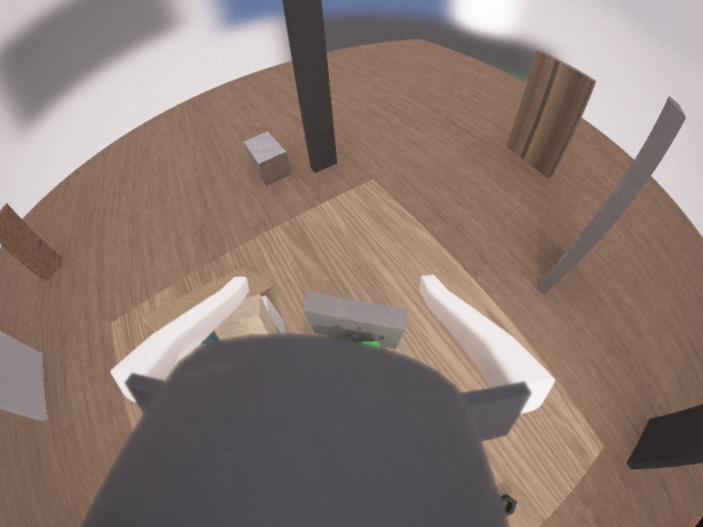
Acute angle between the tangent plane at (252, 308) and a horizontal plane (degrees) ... 21
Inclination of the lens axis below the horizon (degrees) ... 58
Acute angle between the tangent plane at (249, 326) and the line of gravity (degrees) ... 21
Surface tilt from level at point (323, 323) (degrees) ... 90
